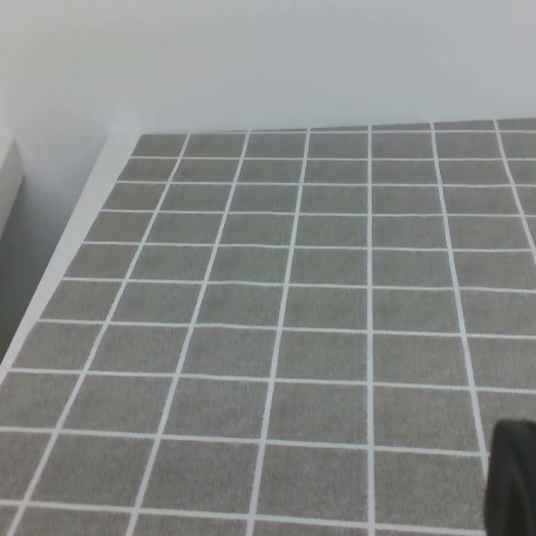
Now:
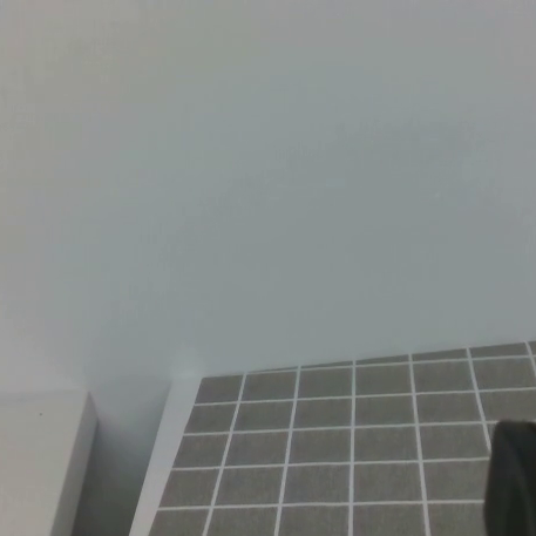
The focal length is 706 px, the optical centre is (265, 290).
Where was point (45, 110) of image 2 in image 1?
out of view
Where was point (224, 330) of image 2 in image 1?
[168, 77]
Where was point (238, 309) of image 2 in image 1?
[186, 51]
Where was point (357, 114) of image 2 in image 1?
out of view
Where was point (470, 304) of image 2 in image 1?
[441, 69]
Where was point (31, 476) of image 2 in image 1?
out of view
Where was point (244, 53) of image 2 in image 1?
out of view
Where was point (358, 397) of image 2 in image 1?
[308, 162]
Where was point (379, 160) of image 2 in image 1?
out of view
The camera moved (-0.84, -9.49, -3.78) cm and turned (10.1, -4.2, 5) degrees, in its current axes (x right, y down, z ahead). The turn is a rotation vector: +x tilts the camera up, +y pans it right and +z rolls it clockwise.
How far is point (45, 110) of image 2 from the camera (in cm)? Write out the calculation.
Match in image 1: out of view, so can't triangulate
Depth ≈ 51.7 cm
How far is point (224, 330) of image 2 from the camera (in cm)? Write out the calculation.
Match in image 1: (168, 77)
Lens distortion: small
Without the rotation = (168, 77) rotated by (-10.1, 4.2, -5) degrees = (211, 215)
Disparity in y = 215 − 330 = -115 px
Pixels from centre = 215 − 290 = -75 px
Depth = (focal length × move down − pixels from centre × move ahead) ÷ disparity = (706 × (-9.49) − (-75) × (-3.78)) ÷ (-115) = (-6699.94 − 283.5) ÷ (-115) = -6983.44 ÷ (-115) = 60.7 cm
